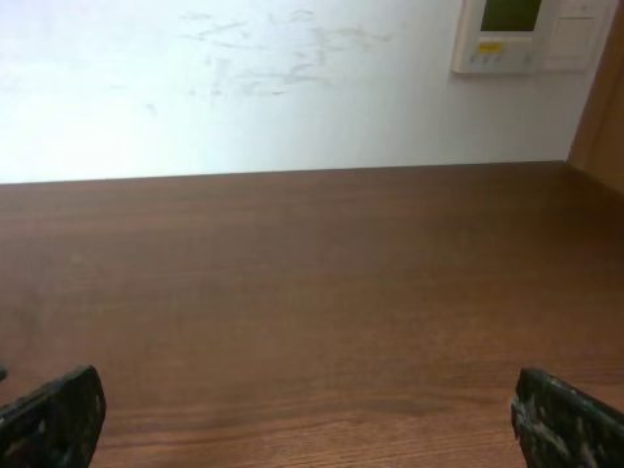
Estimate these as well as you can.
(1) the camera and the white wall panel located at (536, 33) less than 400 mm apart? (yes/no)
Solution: no
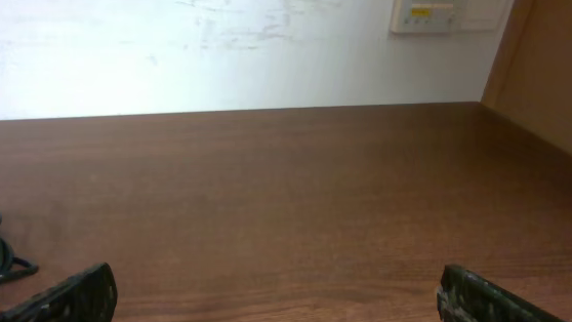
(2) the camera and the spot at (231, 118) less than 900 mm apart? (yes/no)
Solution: yes
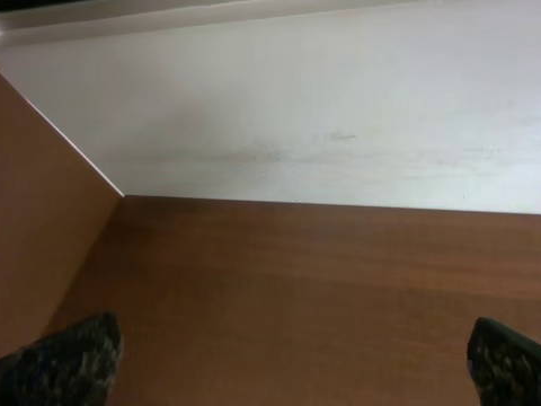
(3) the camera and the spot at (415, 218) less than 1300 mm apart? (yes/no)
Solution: yes
